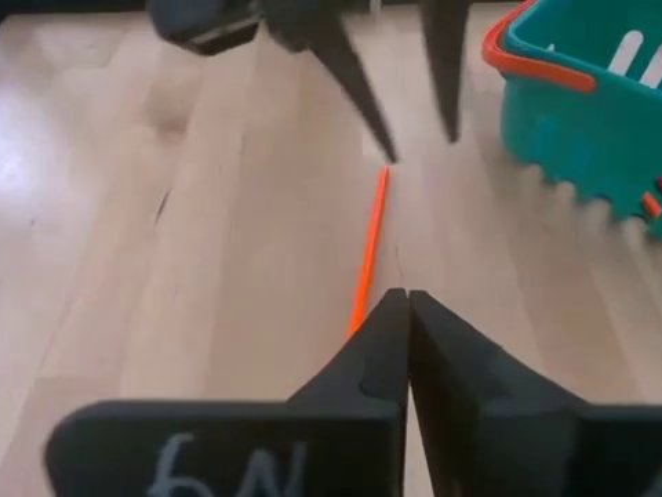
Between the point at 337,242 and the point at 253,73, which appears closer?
the point at 337,242

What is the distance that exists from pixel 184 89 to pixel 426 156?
23.2 centimetres

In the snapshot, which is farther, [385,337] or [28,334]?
[28,334]

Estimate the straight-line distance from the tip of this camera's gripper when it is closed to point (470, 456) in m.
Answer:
0.047

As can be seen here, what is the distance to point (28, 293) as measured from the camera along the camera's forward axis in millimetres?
294

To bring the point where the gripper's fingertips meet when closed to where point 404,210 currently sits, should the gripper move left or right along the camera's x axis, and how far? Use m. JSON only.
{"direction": "right", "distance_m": 0.034}

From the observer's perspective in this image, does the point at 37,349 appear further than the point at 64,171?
No

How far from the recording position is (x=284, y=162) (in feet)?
1.154

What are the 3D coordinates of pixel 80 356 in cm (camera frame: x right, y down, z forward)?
(-14.1, 6.2, 26.4)

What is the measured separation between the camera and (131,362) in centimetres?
26.0

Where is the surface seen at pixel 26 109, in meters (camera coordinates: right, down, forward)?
(-0.267, -0.122, 0.413)

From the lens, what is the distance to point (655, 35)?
30.6 centimetres

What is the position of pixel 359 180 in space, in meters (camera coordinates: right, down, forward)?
(0.022, -0.051, 0.335)

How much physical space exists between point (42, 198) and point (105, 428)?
368 mm

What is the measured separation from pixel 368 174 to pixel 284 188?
64 millimetres

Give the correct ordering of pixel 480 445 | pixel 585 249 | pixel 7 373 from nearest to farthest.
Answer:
1. pixel 480 445
2. pixel 7 373
3. pixel 585 249

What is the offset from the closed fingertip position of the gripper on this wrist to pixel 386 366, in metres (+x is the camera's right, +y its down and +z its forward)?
(-0.010, 0.000, -0.038)

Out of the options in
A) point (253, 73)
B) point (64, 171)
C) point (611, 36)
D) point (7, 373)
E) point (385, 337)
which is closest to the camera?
point (385, 337)

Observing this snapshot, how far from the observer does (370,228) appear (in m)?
0.306

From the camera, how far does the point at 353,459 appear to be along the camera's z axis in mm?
36

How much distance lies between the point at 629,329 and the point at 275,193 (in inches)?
9.67

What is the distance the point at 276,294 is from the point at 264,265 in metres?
0.025

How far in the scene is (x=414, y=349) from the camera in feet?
0.303

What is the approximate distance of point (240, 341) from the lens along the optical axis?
26.3cm

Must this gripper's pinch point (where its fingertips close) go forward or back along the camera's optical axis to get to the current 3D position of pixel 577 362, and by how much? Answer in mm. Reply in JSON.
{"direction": "forward", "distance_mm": 132}

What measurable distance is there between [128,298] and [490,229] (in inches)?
9.35

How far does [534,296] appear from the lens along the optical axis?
26.7 centimetres
